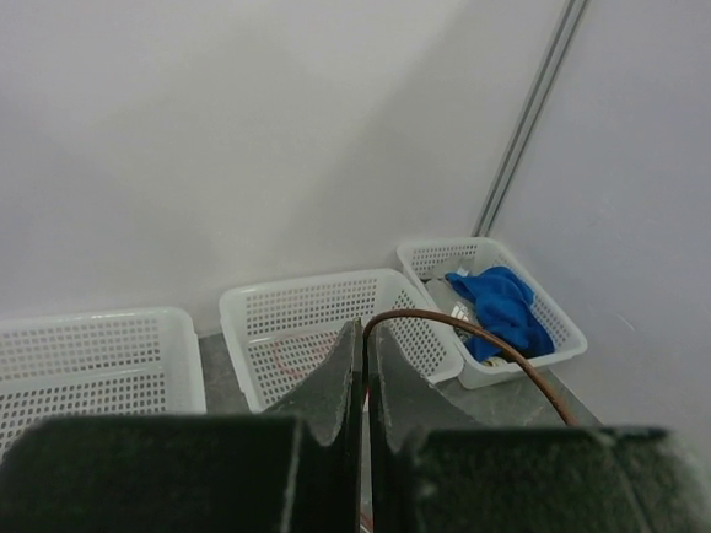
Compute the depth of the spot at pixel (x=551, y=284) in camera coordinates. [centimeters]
It's 96.0 cm away.
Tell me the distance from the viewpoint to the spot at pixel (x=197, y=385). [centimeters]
Somewhere near 65.2 cm.
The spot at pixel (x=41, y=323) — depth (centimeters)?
Depth: 68.7 cm.
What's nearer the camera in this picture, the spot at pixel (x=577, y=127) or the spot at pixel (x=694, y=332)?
The spot at pixel (x=694, y=332), it seems.
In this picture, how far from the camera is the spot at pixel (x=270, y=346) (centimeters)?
Approximately 85.1 cm.
